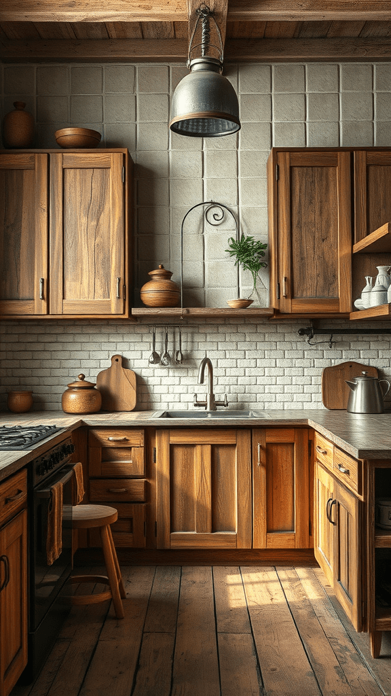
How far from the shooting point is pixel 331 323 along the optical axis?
3957mm

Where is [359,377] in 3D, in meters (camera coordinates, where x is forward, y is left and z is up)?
(3.63, -1.03, -0.19)

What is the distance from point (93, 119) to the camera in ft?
13.1

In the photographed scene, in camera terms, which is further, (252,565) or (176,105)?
(252,565)

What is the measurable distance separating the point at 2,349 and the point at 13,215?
37.3 inches

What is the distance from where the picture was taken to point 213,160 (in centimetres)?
398

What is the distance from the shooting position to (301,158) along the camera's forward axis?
3604 millimetres

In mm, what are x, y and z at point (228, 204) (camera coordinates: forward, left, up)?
(3973, -227, 991)

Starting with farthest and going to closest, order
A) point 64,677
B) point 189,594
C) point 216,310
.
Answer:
point 216,310 → point 189,594 → point 64,677

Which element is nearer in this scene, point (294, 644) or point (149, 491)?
point (294, 644)

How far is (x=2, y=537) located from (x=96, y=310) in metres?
1.93

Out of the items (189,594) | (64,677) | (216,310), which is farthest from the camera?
(216,310)

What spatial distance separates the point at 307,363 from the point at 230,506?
115 centimetres

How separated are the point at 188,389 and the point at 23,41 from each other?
2607 mm

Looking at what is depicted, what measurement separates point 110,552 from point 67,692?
70 cm

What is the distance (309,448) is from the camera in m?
3.37

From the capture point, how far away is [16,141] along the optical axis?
12.3 ft

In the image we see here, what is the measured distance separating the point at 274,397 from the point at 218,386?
39 cm

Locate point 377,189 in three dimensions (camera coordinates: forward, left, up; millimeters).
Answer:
(3582, -1130, 986)

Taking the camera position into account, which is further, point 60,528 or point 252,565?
point 252,565

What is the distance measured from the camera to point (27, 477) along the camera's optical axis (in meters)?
2.19

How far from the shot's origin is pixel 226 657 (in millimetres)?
2365

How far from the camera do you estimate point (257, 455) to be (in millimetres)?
3361
